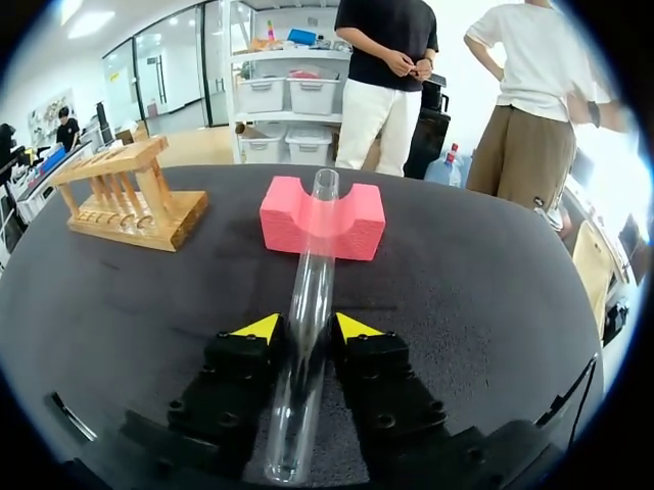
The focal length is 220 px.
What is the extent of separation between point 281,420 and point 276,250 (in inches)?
4.51

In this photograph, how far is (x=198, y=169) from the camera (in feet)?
0.822

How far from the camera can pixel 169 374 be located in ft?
0.280

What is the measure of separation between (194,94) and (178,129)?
0.721 m

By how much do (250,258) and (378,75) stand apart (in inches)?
37.77

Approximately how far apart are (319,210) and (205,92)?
3575mm

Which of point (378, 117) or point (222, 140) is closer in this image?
point (378, 117)

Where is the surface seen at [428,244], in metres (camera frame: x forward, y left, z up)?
(0.170, -0.100, -0.006)

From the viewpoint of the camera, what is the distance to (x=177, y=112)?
10.015 ft

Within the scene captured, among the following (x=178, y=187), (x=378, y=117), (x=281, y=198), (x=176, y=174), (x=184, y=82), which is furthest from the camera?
(x=184, y=82)

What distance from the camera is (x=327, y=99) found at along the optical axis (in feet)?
3.485

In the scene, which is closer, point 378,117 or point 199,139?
point 378,117

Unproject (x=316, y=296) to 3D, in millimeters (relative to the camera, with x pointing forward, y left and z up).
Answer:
(108, -1, -30)

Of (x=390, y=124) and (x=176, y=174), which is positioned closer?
(x=176, y=174)

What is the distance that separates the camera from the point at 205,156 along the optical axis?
6.644ft

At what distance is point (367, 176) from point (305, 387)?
0.230 metres

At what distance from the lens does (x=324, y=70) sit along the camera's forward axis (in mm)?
953

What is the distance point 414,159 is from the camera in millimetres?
1455

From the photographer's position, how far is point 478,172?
61.8 cm

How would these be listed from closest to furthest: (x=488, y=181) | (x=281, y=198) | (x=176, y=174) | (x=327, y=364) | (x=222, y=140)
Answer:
(x=327, y=364), (x=281, y=198), (x=176, y=174), (x=488, y=181), (x=222, y=140)

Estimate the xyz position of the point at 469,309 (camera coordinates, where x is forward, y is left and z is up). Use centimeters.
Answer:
(12.4, -11.6, -5.4)

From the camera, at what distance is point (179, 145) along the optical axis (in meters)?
2.329

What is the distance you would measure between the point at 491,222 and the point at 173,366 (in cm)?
34.0
